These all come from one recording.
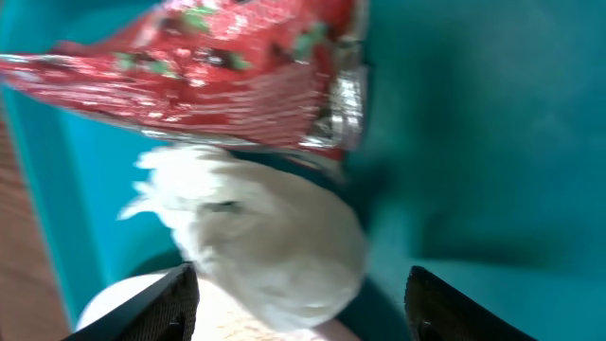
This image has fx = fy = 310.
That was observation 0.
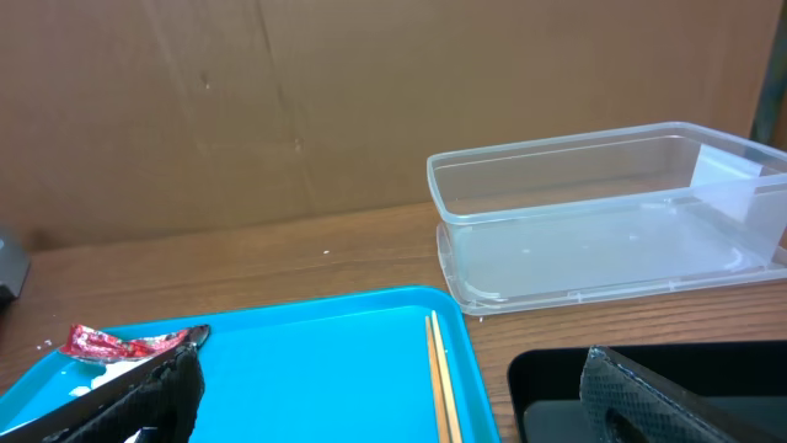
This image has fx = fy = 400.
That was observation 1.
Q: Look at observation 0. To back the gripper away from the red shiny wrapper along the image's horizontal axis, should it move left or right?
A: right
